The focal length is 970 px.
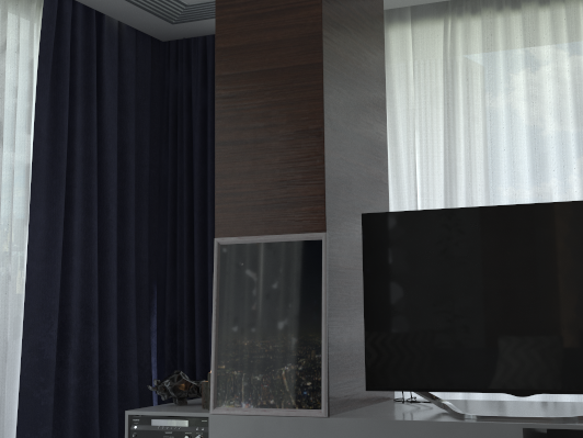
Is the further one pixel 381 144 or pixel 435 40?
pixel 435 40

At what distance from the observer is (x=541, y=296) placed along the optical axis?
361 centimetres

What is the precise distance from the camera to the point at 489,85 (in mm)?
5094

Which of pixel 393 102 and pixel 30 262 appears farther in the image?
pixel 393 102

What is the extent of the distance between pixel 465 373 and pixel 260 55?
60.1 inches

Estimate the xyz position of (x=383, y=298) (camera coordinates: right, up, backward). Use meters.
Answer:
(0.36, -0.31, -3.87)

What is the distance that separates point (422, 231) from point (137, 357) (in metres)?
2.39

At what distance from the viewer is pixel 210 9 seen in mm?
5260

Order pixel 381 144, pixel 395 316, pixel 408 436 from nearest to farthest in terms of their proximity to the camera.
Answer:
pixel 408 436 < pixel 395 316 < pixel 381 144

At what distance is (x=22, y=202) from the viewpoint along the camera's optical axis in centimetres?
474

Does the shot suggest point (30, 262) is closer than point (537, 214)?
No

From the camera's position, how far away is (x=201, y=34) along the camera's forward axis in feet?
18.9

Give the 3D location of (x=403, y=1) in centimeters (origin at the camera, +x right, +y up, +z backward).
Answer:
(61, 117, -517)

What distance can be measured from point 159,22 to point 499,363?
2.92 meters

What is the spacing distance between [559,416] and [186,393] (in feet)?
5.41

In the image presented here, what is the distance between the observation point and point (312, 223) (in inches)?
152

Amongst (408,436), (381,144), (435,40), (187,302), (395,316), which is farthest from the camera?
(187,302)

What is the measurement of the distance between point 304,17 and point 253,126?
0.50 metres

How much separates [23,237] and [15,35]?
0.99 metres

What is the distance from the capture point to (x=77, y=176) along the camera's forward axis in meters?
5.08

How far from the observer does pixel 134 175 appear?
5.54m

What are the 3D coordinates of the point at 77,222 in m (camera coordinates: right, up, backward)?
(-1.11, -0.01, -5.07)

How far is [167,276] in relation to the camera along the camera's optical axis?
572 centimetres
